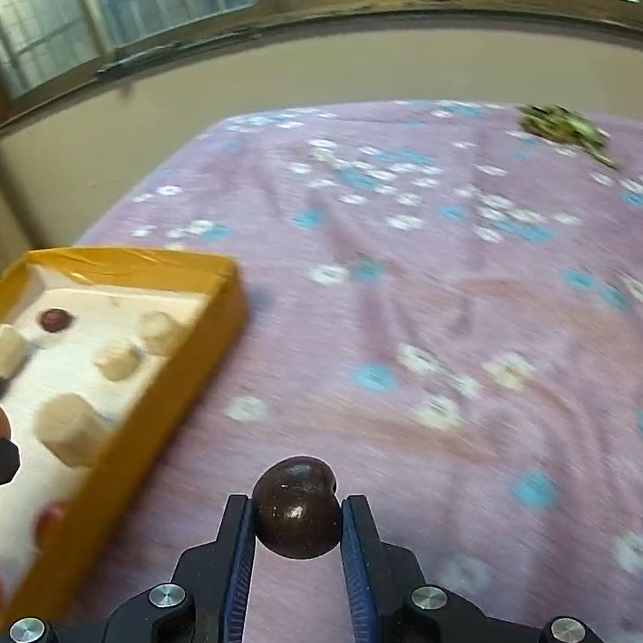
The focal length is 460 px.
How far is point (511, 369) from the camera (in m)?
0.221
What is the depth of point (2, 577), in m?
0.202
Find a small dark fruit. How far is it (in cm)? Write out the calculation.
Location: (296, 508)
Edges: (290, 458), (302, 560)
Apparent size = sqrt((302 - 290)**2 + (560 - 458)**2) = 103 px
Physical size ~ 2.8 cm
Distance = focal length * physical size / apparent size = 460 * 2.8 / 103 = 12.5 cm
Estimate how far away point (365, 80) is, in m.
1.034
